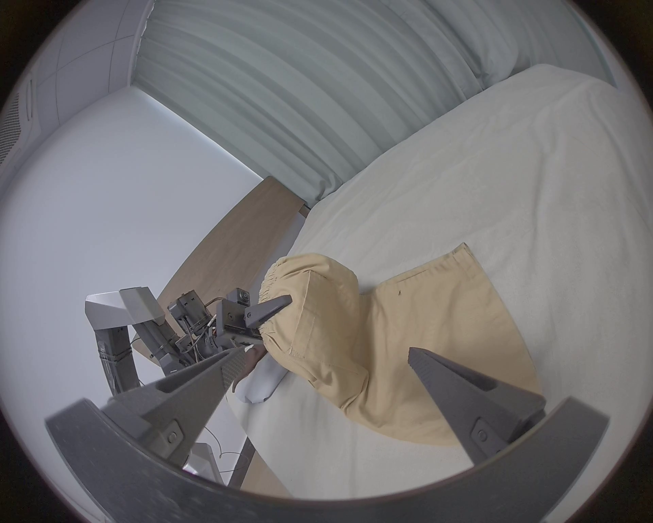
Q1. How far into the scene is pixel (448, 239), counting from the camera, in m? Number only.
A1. 0.288

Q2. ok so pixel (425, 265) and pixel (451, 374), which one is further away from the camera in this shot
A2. pixel (425, 265)

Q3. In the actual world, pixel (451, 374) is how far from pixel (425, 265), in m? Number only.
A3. 0.267

